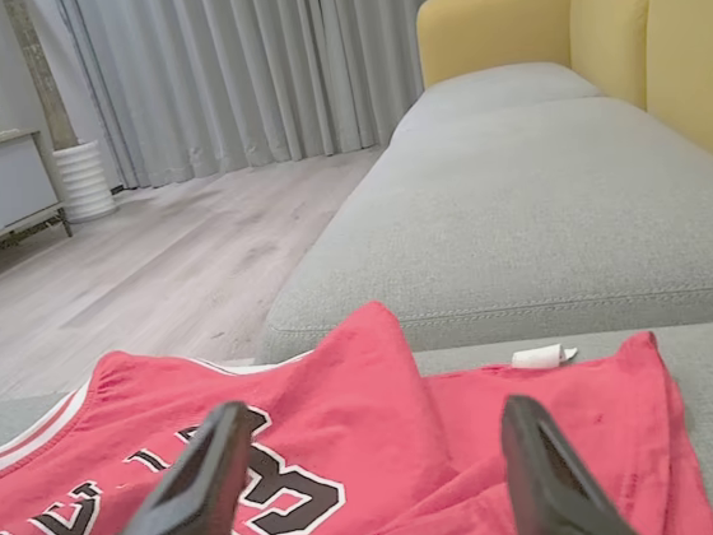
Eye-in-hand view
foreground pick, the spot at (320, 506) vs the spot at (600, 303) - The spot at (320, 506).
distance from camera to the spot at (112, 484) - 12.2 inches.
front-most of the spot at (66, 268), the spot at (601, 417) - The spot at (601, 417).
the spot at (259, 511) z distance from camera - 10.3 inches.
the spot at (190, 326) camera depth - 63.6 inches.
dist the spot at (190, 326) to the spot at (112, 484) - 52.7 inches.
